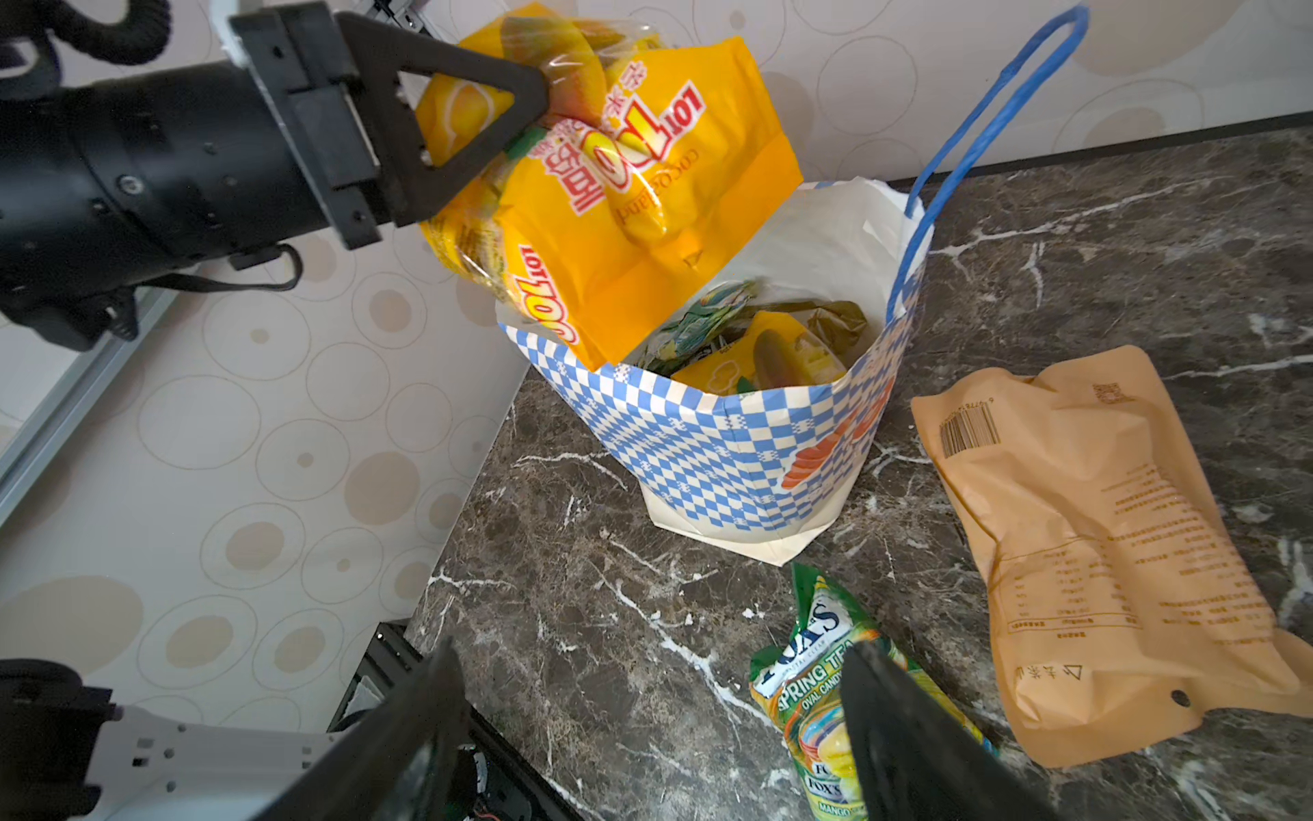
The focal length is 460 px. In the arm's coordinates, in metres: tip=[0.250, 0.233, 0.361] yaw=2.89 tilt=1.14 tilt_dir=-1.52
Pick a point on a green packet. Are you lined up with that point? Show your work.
Green packet: at (699, 323)
Where the gripper would land if lowered straight down: (903, 710)
Gap right in the picture ~ -0.078 m
Gap up in the picture ~ 0.290 m
Picture right, in the arm's axes = (cos(yaw), sin(yaw)) = (cos(2.89), sin(2.89)) = (-0.969, 0.249)
Picture up, in the arm's axes = (-sin(yaw), cos(yaw)) = (-0.249, -0.969)
Move = gap right * picture right + gap up * picture up = -0.078 * (-0.969, 0.249) + 0.290 * (-0.249, -0.969) = (0.003, -0.300) m
Goal = tip + move = (0.250, 0.233) + (0.003, -0.300) = (0.253, -0.067) m
Length of the move = sqrt(0.003**2 + (-0.300)**2) = 0.300 m
Lined up (within 0.02 m)? 0.300 >= 0.02, so no
